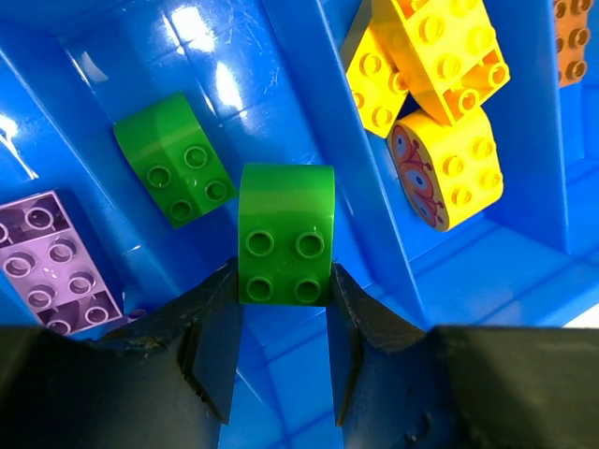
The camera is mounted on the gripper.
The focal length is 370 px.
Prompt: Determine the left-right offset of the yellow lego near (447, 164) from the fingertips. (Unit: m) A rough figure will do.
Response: right by 0.07 m

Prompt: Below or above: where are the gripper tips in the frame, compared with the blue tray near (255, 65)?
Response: below

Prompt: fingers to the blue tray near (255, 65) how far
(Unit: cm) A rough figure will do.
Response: 9 cm

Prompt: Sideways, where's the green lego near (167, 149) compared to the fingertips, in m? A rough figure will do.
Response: left by 0.05 m

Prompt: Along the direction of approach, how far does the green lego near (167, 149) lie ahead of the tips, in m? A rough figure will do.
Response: 0.03 m

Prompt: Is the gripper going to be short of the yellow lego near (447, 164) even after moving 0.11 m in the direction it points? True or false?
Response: false

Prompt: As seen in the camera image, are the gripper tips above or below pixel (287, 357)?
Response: above

